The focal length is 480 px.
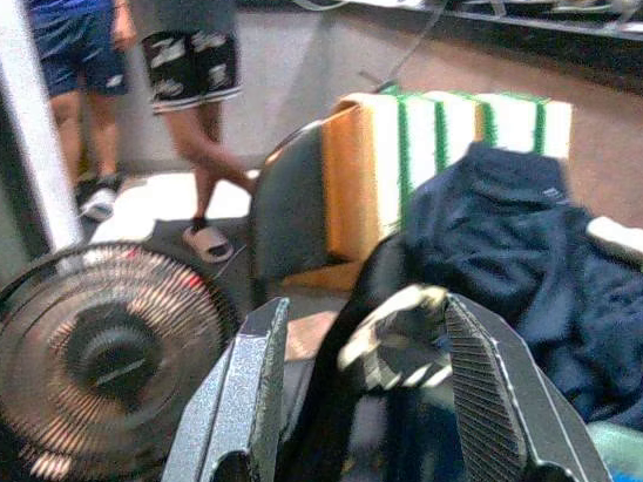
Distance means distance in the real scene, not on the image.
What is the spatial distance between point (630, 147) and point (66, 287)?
28.17 inches

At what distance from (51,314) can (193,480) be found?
57.4 centimetres

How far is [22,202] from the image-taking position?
40.15 inches

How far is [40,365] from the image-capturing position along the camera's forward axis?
55.9 cm

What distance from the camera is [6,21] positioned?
3.223ft

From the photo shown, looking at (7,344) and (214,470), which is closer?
(214,470)

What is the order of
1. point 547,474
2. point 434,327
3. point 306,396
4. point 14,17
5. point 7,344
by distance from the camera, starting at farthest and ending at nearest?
point 14,17
point 7,344
point 306,396
point 434,327
point 547,474

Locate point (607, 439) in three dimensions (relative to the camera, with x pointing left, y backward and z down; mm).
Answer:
(-153, -257, 106)

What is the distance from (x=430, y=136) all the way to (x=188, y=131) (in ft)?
3.11

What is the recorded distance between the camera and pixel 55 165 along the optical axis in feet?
3.77

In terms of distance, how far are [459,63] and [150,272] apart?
30.50 inches

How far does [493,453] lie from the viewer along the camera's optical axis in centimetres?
7.7

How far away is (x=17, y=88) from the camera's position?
1.00 meters

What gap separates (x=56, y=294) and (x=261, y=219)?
0.839 feet

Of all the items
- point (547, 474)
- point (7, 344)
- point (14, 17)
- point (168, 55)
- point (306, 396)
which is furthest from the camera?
point (168, 55)

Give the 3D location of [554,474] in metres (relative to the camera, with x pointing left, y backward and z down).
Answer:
(-0.031, -0.064, 0.031)

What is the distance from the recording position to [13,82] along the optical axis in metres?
0.98

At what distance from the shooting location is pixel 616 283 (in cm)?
37.2

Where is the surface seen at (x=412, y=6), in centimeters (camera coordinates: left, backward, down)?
(-22.8, -122.2, -58.9)

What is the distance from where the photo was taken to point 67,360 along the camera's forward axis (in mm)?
572

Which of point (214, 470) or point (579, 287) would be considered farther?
point (579, 287)

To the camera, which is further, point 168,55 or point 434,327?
point 168,55

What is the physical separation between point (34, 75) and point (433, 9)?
920 millimetres
